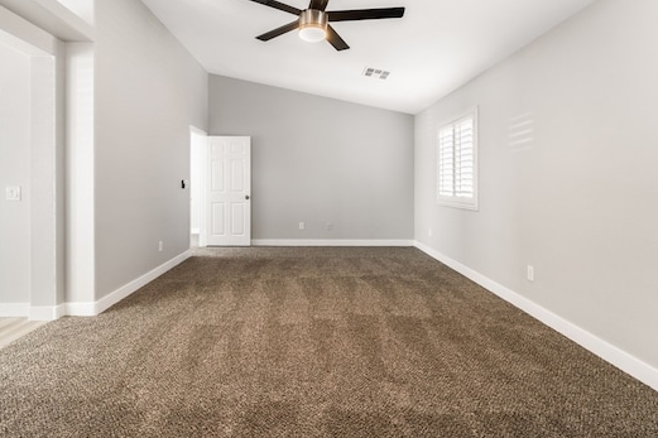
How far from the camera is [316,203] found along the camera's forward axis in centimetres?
682

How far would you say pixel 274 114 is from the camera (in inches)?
260

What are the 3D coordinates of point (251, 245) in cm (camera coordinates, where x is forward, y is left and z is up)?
(665, 146, -49)

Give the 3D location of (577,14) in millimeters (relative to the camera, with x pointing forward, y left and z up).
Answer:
(2765, -1833, 1524)

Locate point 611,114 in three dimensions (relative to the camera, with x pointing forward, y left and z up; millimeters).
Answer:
(2499, -1848, 696)

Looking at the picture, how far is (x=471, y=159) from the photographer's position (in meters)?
4.58

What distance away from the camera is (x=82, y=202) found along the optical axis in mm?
2903

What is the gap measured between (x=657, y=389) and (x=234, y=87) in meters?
6.55

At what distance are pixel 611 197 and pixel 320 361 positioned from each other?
218cm

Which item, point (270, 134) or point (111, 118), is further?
point (270, 134)

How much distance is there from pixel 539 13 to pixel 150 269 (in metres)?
4.49

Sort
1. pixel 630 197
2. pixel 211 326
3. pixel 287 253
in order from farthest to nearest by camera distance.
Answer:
pixel 287 253 → pixel 211 326 → pixel 630 197

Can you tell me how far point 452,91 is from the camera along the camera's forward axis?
5095 millimetres

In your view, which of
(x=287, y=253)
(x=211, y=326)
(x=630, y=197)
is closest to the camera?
(x=630, y=197)

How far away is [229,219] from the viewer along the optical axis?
656 cm

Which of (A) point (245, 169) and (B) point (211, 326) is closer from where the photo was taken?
(B) point (211, 326)

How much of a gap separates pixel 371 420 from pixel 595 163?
2302 mm

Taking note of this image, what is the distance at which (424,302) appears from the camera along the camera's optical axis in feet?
11.8

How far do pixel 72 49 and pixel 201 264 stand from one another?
307 centimetres

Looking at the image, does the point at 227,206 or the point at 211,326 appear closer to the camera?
the point at 211,326

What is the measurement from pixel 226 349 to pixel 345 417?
3.36 feet

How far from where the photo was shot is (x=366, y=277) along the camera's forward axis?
15.0 feet

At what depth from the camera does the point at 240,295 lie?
3623 mm
